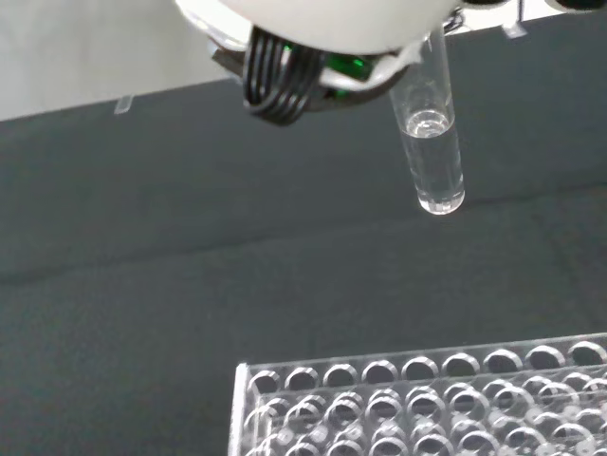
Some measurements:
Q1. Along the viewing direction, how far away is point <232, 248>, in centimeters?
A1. 54.9 centimeters

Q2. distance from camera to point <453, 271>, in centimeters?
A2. 48.6 centimeters

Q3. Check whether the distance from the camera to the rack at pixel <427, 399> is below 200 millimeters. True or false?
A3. false

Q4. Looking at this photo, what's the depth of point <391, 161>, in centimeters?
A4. 60.5 centimeters

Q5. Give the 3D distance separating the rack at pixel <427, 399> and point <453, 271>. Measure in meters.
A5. 0.124 meters

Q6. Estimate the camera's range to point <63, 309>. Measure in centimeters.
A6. 52.7 centimeters

